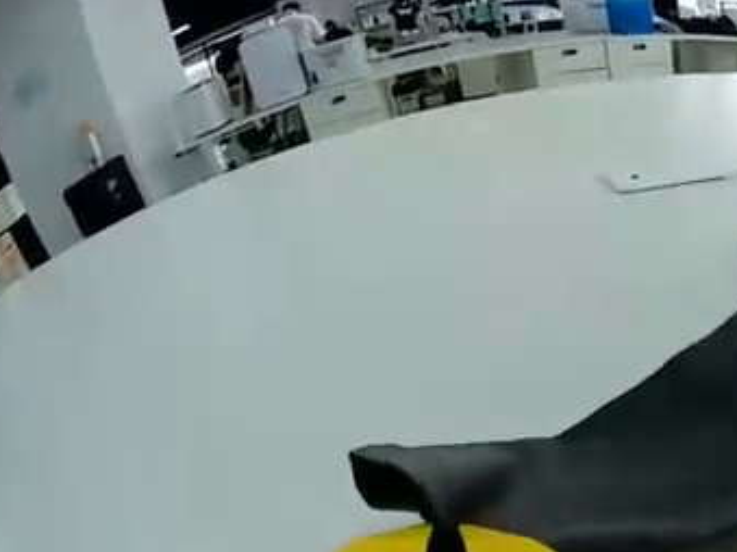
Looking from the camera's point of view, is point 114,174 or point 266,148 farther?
point 266,148

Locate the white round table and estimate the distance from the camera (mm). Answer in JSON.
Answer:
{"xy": [268, 324], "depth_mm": 385}

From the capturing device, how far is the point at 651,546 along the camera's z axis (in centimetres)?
11.6

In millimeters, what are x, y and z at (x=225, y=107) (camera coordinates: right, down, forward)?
(-782, -905, 2262)

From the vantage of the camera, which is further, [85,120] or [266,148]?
[266,148]

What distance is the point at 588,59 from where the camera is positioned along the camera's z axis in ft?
6.498

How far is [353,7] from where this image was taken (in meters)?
5.736

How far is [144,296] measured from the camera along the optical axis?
560 mm

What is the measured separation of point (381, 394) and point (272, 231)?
0.358 metres

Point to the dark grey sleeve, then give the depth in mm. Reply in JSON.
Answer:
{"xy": [681, 444], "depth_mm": 145}

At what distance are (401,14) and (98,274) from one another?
572.1 centimetres

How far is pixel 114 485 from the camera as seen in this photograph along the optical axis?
274 millimetres

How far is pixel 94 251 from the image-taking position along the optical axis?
0.968 metres

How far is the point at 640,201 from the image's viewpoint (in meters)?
0.373

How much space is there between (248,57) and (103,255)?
1.562 meters

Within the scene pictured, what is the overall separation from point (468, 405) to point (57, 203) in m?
2.782

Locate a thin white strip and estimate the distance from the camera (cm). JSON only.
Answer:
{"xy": [707, 172], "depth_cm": 38.5}

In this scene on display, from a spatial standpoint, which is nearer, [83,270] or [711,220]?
[711,220]

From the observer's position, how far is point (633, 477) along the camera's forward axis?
138 millimetres

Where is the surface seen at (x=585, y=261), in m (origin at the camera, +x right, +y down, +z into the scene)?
(0.161, -0.014, 0.317)
